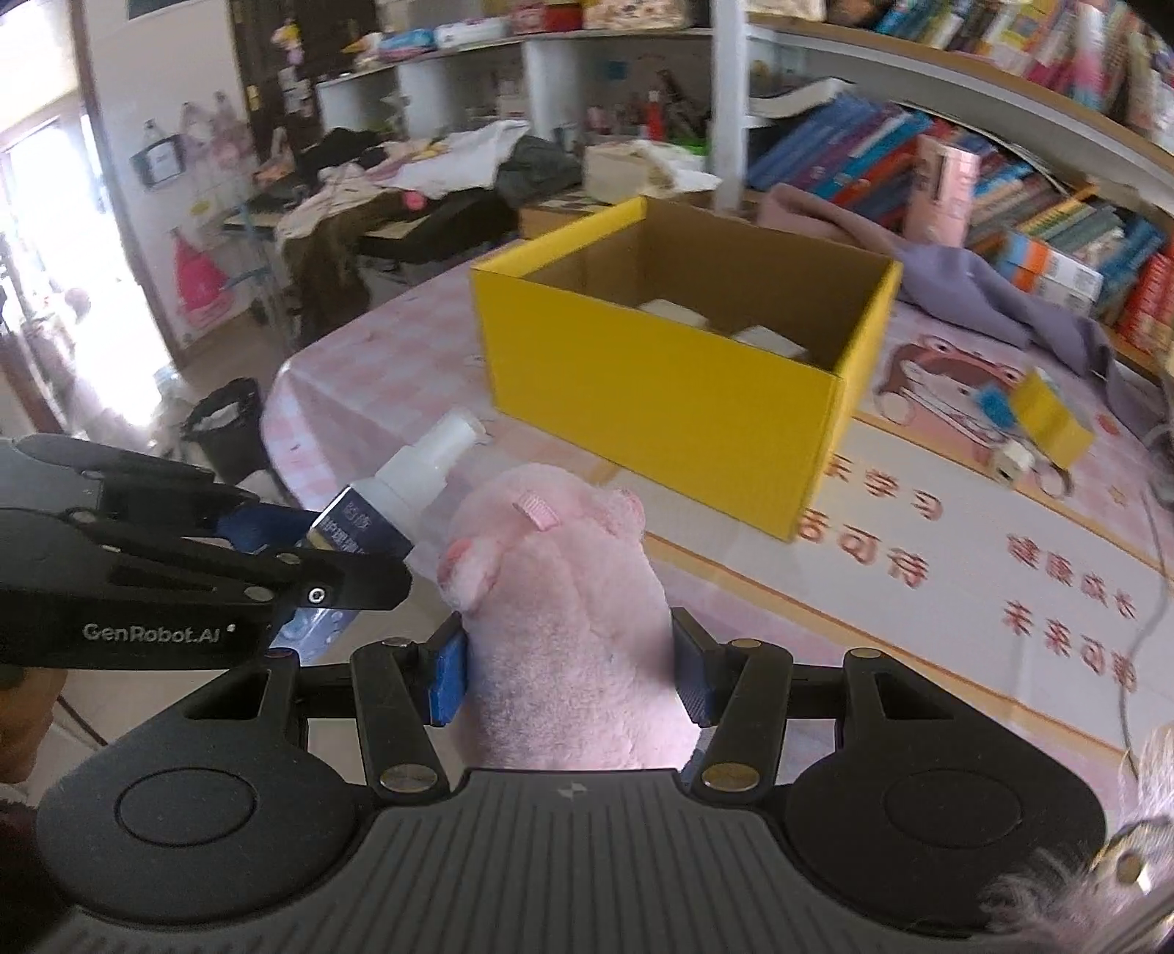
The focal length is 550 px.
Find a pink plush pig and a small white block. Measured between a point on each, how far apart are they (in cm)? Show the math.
Pink plush pig: pixel (564, 631), depth ≈ 10.9 cm
Small white block: pixel (1015, 459), depth ≈ 30.9 cm
Difference across the image ≈ 33.9 cm
Depth difference = 30.9 - 10.9 = 20.0 cm
Distance = √(difference across the image² + depth difference²) = √(33.9² + 20.0²) = 39.4 cm
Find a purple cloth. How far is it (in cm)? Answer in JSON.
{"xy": [954, 285], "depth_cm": 47.2}
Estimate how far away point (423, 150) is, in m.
0.824
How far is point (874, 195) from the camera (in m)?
0.600
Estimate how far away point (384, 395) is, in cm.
43.9
